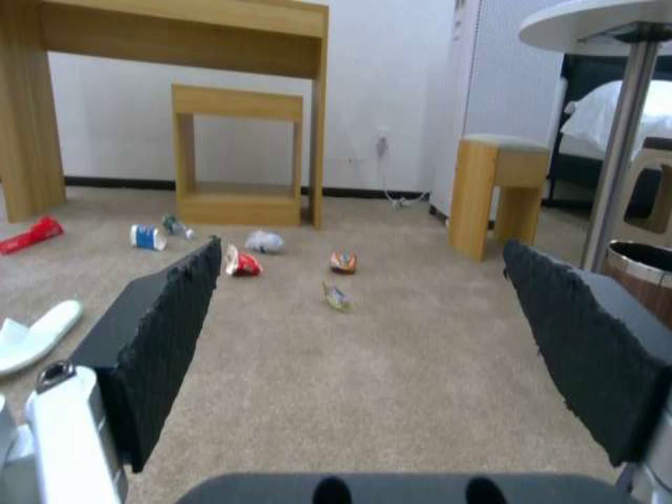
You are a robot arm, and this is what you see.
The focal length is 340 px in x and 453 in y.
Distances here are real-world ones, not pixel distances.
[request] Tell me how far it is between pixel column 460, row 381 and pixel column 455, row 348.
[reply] About 0.12 m, straight-line.
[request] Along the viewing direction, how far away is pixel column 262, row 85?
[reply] I'd estimate 2.09 m.
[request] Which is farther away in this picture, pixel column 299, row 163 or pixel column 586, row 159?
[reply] It's pixel column 586, row 159.
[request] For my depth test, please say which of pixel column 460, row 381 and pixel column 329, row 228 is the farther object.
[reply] Pixel column 329, row 228 is the more distant one.
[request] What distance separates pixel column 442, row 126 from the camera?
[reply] 1.94 m or so.
